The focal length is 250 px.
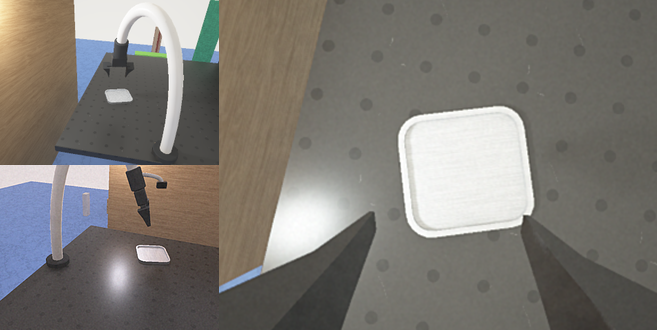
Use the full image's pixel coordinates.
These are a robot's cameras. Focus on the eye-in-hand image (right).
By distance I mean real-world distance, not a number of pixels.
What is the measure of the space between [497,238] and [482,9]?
26.4 cm

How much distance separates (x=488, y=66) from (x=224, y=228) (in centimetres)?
70.9

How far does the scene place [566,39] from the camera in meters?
0.278

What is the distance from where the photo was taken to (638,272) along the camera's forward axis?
0.267 metres

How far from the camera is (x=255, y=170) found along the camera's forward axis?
673 millimetres

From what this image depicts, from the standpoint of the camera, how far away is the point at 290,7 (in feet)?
2.187

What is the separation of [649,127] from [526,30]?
0.182 meters

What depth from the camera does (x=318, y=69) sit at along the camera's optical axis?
286 mm

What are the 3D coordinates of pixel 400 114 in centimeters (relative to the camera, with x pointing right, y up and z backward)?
(-4.2, 5.7, -28.1)

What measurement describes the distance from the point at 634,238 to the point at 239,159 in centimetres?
78.3

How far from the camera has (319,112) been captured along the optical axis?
0.933ft

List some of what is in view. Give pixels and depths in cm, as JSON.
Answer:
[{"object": "tray", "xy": [465, 171], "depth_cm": 27.4}]

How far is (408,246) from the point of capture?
276mm

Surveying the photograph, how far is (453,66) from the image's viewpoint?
0.923 ft

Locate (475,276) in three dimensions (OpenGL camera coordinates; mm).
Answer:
(43, -124, -273)
